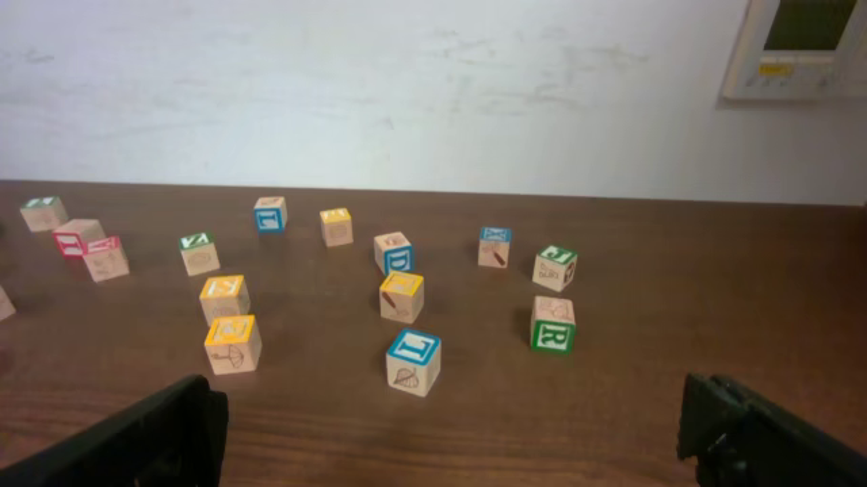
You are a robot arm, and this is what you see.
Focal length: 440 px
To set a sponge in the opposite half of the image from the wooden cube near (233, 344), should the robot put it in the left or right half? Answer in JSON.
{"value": "right"}
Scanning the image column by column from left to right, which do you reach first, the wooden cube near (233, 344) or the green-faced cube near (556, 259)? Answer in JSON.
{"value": "the wooden cube"}
